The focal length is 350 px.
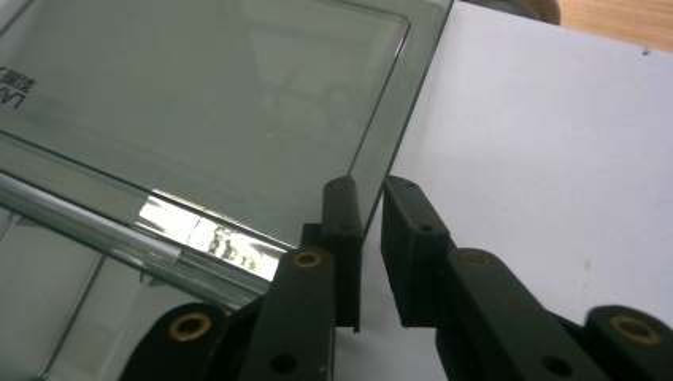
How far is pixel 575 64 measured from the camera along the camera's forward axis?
135 millimetres

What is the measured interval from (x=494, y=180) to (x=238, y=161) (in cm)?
9.7

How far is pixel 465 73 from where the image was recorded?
0.140m

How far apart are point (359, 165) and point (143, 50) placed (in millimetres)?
115

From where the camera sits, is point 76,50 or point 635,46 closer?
point 635,46

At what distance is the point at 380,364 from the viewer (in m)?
0.122

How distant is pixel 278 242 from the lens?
0.383 feet

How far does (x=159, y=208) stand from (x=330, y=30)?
101mm

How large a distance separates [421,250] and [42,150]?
0.536ft

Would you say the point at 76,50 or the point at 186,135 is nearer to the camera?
the point at 186,135

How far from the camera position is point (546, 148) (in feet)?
0.428

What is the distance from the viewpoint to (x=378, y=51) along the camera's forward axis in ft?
0.477

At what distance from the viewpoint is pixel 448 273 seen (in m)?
0.070

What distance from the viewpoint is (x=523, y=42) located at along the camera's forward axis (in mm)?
140

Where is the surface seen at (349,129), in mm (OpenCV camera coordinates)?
(6, -23, 127)

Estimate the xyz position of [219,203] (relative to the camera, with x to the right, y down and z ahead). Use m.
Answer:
(-0.042, 0.005, 0.125)

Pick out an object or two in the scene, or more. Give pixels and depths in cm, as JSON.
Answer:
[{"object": "lid", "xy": [223, 103], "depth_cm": 13.9}]
